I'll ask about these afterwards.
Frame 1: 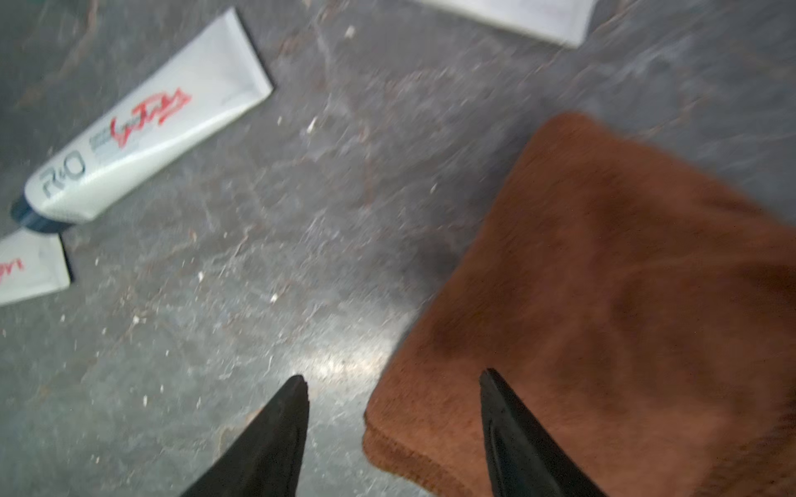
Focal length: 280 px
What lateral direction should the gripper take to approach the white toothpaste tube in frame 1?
left
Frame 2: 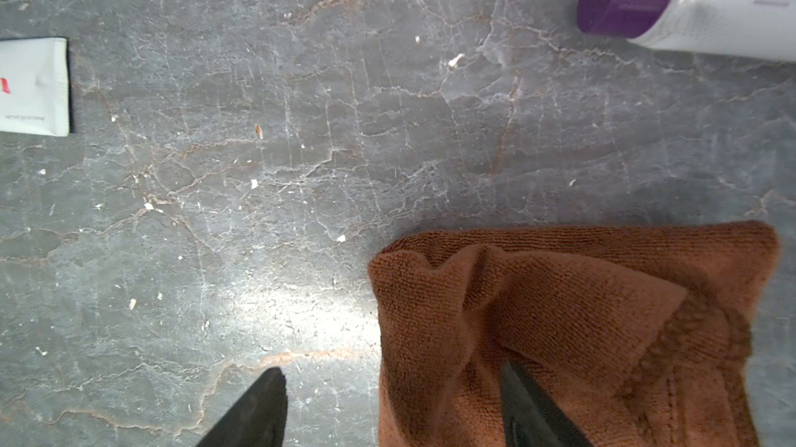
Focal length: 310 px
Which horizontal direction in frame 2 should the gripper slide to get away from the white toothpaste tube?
right
